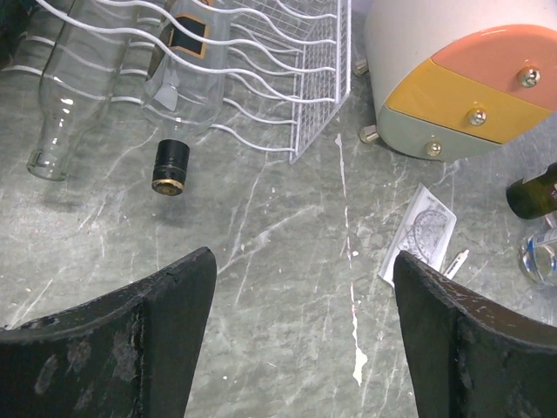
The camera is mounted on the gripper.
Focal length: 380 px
Q: Would the black cap seen at x=172, y=151 need a longer hook than the small white packet seen at x=424, y=234 to pull it in to the camera?
A: no
Q: Pulled directly away from the camera, would the black cap seen at x=172, y=151 lead the way ahead of the small white packet seen at x=424, y=234?
A: no
Q: In the camera's view, should the gripper head right or left to get from the black cap seen at x=172, y=151 to the small white packet seen at x=424, y=234?
A: right
Q: Sweeping your eyes right to left across the picture, which one do you see second, the small white packet seen at x=424, y=234 or the black cap seen at x=172, y=151?
A: the black cap
